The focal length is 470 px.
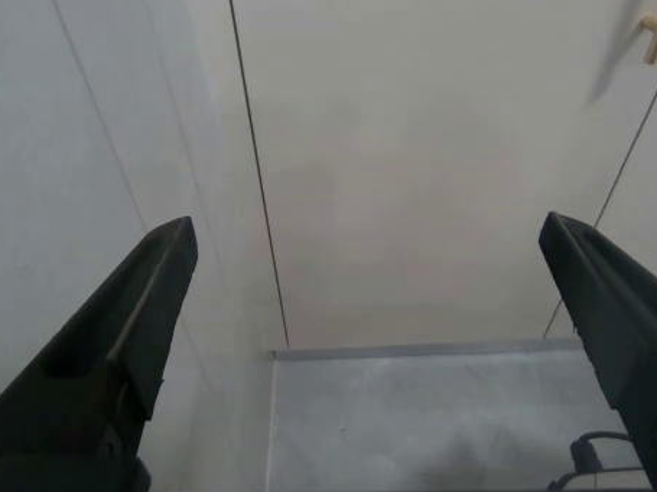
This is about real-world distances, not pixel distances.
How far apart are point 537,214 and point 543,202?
0.053 ft

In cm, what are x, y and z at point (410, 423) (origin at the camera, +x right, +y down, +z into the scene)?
(12.9, 27.9, 73.3)

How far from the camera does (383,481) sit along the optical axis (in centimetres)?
68.4

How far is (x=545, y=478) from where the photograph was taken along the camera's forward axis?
68.1 centimetres

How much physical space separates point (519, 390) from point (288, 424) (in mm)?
383

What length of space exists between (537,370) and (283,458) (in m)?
0.45

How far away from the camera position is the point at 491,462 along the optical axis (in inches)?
27.31

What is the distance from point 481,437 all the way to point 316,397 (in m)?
0.26

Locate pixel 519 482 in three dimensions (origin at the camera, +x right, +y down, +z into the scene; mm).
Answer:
(282, 351, 684)

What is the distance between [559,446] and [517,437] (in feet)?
0.21

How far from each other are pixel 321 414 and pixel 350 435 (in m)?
0.06

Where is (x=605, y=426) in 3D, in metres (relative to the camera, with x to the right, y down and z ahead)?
(0.438, 0.286, 0.728)

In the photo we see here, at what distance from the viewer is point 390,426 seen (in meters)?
0.73

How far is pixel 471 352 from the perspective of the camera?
82.3cm

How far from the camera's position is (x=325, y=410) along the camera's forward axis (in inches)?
29.38

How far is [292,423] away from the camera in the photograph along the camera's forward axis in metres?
0.73

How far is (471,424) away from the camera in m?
0.73

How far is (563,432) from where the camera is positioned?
0.72m
